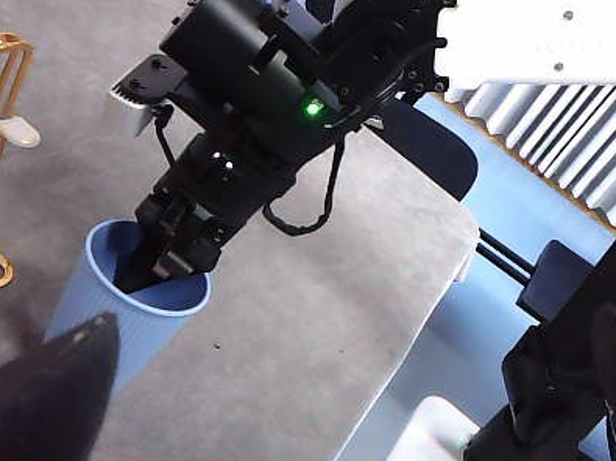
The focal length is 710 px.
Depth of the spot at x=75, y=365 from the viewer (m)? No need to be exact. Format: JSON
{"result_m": 0.12}

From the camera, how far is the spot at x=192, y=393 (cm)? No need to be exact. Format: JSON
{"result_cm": 54}

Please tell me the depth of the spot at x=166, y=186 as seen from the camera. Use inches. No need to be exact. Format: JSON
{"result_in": 17}

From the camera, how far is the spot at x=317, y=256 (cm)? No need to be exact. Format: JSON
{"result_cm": 74}

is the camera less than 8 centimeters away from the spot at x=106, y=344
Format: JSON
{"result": false}

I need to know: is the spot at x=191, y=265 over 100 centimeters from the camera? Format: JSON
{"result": false}

